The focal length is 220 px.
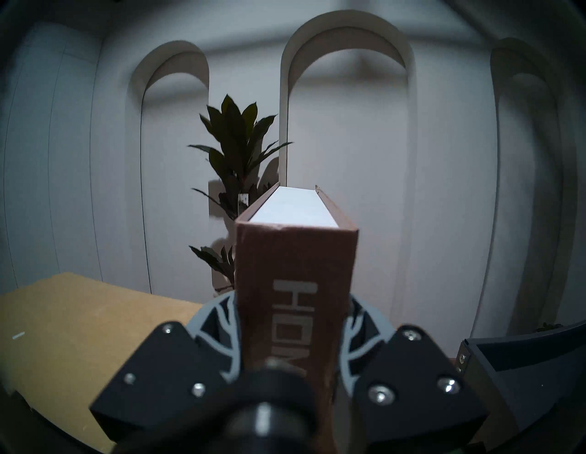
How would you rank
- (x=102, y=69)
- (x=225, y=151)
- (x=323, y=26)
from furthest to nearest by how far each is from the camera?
(x=102, y=69)
(x=323, y=26)
(x=225, y=151)

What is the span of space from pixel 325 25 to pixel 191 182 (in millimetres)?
1456

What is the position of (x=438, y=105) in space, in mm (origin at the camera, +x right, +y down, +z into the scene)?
(829, -681, 1107)

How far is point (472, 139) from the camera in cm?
108.9

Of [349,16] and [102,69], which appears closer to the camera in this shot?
[349,16]

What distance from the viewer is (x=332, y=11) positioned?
1.14 metres

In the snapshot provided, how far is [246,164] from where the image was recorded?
4.082ft

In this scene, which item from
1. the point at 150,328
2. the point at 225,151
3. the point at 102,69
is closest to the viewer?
the point at 150,328

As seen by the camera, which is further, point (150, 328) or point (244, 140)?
point (244, 140)

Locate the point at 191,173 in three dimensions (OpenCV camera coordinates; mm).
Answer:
(-759, -419, 1678)

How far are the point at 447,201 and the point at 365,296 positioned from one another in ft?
2.70

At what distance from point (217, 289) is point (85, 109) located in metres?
1.89

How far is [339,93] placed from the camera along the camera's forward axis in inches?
54.66

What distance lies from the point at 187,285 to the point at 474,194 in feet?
7.10

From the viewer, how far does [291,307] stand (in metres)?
0.09

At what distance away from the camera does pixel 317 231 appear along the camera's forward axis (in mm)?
81

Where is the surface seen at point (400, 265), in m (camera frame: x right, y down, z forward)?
(0.718, 0.244, 1.401)

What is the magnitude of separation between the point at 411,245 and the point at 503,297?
92.3 cm

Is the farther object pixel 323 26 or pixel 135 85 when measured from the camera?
pixel 135 85

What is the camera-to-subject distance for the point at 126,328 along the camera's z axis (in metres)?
0.45

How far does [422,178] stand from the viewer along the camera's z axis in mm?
1185

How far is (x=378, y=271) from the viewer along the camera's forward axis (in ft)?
4.92

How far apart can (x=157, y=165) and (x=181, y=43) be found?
96.0 centimetres
